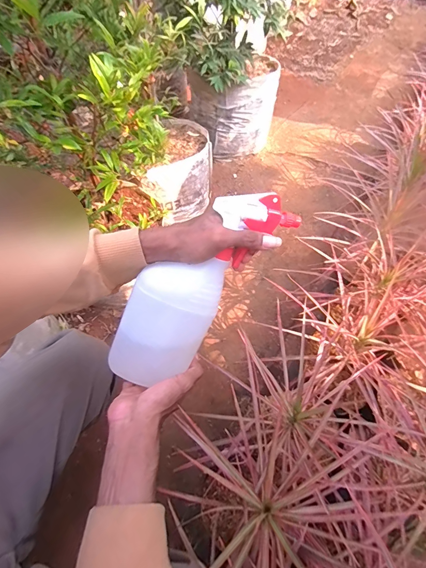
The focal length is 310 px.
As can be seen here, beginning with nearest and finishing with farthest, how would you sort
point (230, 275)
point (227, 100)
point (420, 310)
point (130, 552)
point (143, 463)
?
point (130, 552), point (143, 463), point (420, 310), point (230, 275), point (227, 100)

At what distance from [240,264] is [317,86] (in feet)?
6.855

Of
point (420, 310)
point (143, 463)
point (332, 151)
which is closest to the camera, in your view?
point (143, 463)

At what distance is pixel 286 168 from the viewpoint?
136.4 centimetres

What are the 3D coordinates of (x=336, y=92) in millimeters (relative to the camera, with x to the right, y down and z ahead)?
(768, -1190, 1913)

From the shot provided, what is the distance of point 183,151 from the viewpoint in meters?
1.029

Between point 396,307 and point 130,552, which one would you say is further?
point 396,307

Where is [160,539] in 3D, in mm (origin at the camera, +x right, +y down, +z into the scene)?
(-49, 233, 293)

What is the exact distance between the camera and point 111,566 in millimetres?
276

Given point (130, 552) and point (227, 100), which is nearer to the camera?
point (130, 552)

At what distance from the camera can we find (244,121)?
1239mm

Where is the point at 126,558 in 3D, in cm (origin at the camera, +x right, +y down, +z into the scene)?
(-7.5, 23.8, 27.9)

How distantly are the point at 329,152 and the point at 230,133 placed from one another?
54.0 centimetres

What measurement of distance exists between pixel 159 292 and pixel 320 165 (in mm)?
1315

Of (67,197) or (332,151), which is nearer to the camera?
(67,197)

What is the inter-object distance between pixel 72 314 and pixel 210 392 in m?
0.438

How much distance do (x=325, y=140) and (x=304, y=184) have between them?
415 mm

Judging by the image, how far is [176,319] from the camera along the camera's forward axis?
353 millimetres

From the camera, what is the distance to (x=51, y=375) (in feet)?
1.593

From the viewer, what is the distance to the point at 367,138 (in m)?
1.608

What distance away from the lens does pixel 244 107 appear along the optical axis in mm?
1199

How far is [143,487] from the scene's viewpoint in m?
0.313

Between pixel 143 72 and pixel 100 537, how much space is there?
0.589 meters
